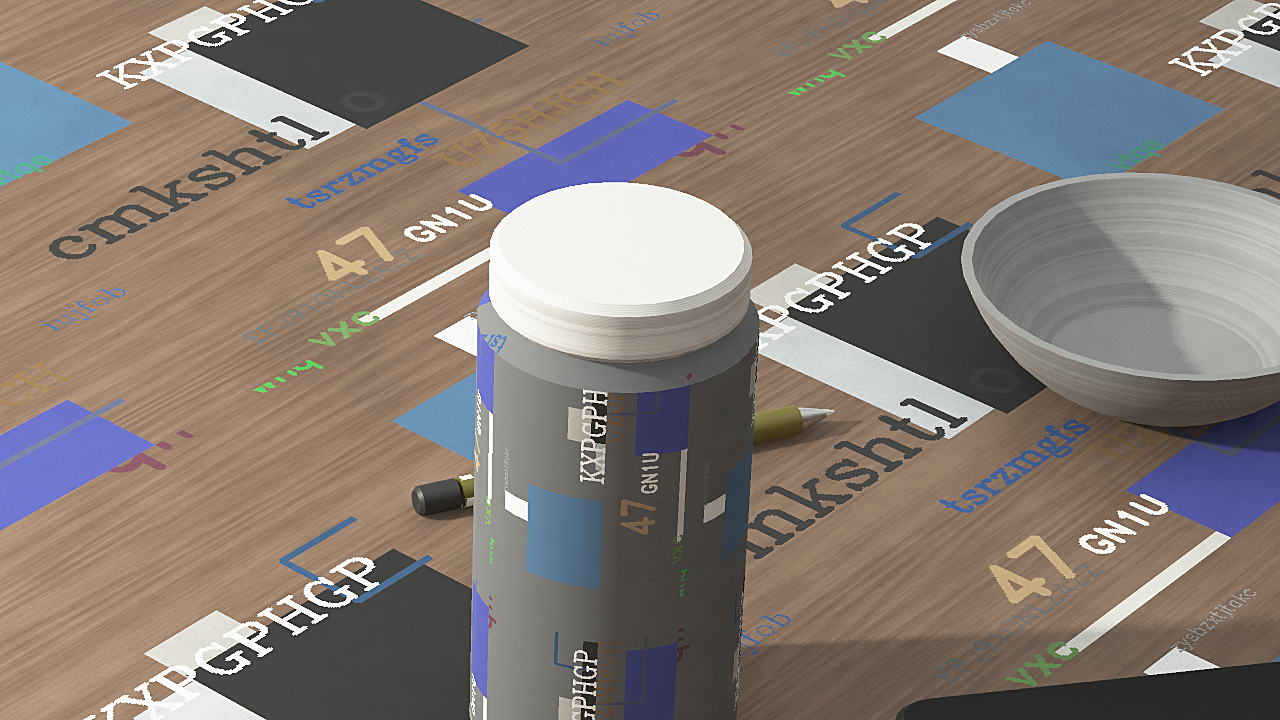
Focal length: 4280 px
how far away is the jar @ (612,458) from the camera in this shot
956 millimetres
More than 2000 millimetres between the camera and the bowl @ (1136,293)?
Nope
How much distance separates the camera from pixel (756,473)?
1135 millimetres
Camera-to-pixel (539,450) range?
960 millimetres
